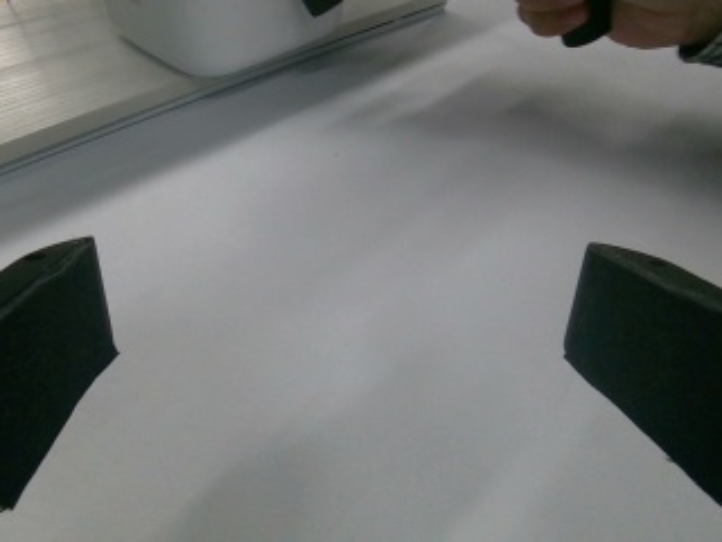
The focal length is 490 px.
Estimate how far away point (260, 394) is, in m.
0.158
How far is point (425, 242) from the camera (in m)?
0.208
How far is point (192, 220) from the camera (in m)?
0.210
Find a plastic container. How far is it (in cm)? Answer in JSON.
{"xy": [210, 37], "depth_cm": 23.5}
